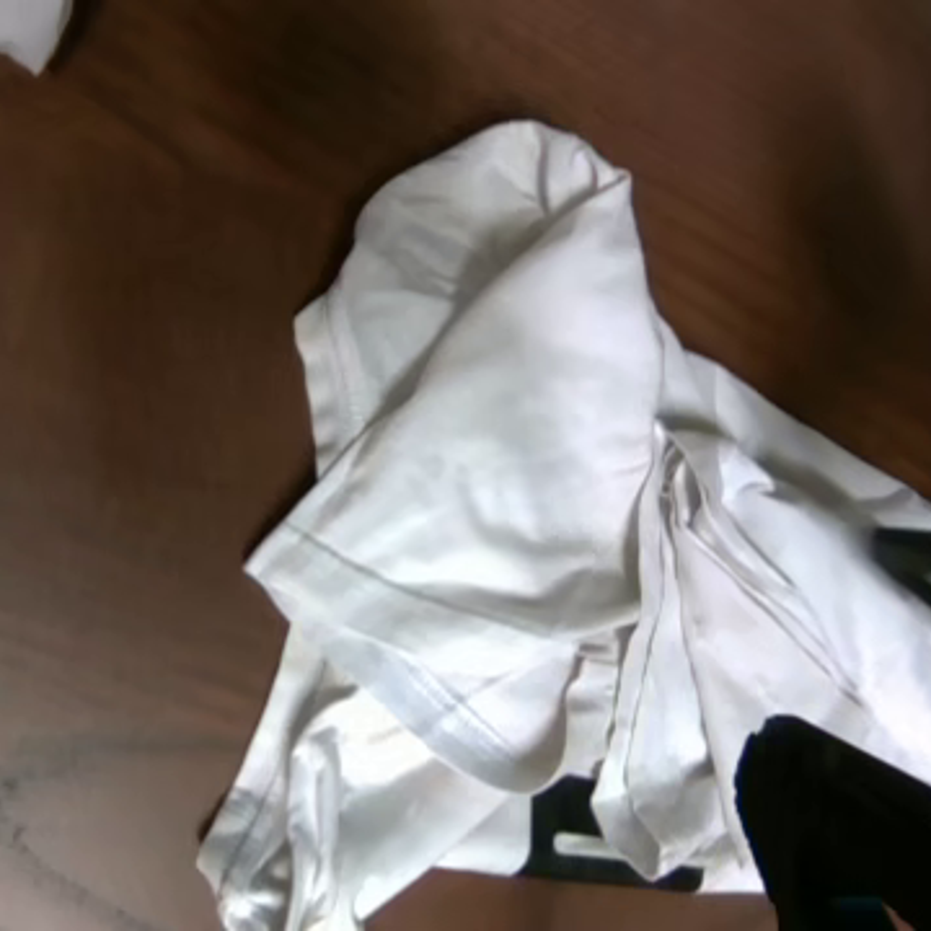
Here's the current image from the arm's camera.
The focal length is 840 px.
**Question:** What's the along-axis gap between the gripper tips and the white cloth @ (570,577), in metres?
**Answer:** I'd say 0.193 m.

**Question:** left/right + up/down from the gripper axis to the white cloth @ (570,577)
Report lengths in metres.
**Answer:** You'd move 0.082 m right and 0.102 m down.

